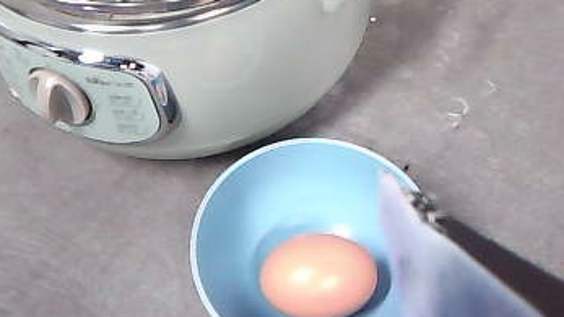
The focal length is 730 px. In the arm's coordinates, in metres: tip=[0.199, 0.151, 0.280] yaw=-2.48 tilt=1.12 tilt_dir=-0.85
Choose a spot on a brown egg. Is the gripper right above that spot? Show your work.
Brown egg: at (317, 273)
Going straight down, the gripper lands: below the picture
Error right in the picture ≈ 0.039 m
Error up in the picture ≈ 0.100 m
Picture right, in the arm's axes = (cos(yaw), sin(yaw)) = (cos(-2.48), sin(-2.48)) = (-0.789, -0.614)
Picture up, in the arm's axes = (-sin(yaw), cos(yaw)) = (0.614, -0.789)
Move = error right × picture right + error up × picture up = 0.039 × (-0.789, -0.614) + 0.100 × (0.614, -0.789) = (0.031, -0.103) m
Target = tip + move = (0.199, 0.151) + (0.031, -0.103) = (0.230, 0.048) m
Length of the move = √(0.031² + (-0.103)²) = 0.108 m
Lined up (within 0.02 m)? 0.108 ≥ 0.02, so no
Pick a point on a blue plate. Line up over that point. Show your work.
Blue plate: at (216, 280)
Going straight down, the gripper lands: below the picture
Error right in the picture ≈ -0.012 m
Error up in the picture ≈ 0.099 m
Picture right, in the arm's axes = (cos(yaw), sin(yaw)) = (cos(-2.48), sin(-2.48)) = (-0.789, -0.614)
Picture up, in the arm's axes = (-sin(yaw), cos(yaw)) = (0.614, -0.789)
Move = error right × picture right + error up × picture up = -0.012 × (-0.789, -0.614) + 0.099 × (0.614, -0.789) = (0.070, -0.071) m
Target = tip + move = (0.199, 0.151) + (0.070, -0.071) = (0.269, 0.080) m
Length of the move = √(0.070² + (-0.071)²) = 0.100 m
Lined up before the move (within 0.02 m)? 0.100 ≥ 0.02, so no
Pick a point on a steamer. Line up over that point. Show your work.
Steamer: at (241, 69)
Going straight down, the gripper lands: below the picture
Error right in the picture ≈ 0.008 m
Error up in the picture ≈ 0.184 m
Picture right, in the arm's axes = (cos(yaw), sin(yaw)) = (cos(-2.48), sin(-2.48)) = (-0.789, -0.614)
Picture up, in the arm's axes = (-sin(yaw), cos(yaw)) = (0.614, -0.789)
Move = error right × picture right + error up × picture up = 0.008 × (-0.789, -0.614) + 0.184 × (0.614, -0.789) = (0.107, -0.150) m
Target = tip + move = (0.199, 0.151) + (0.107, -0.150) = (0.306, 0.001) m
Length of the move = √(0.107² + (-0.150)²) = 0.184 m
Lined up before the move (within 0.02 m)? 0.184 ≥ 0.02, so no
